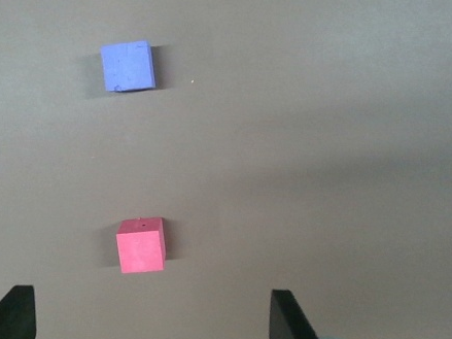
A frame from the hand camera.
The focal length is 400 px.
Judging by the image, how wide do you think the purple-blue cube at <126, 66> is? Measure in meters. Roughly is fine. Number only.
0.07
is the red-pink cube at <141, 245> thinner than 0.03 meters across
no
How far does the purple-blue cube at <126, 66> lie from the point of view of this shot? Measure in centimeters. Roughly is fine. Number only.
51
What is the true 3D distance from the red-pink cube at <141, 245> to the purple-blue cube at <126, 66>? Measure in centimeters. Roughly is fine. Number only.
24
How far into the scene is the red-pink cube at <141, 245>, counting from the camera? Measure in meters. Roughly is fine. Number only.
0.55
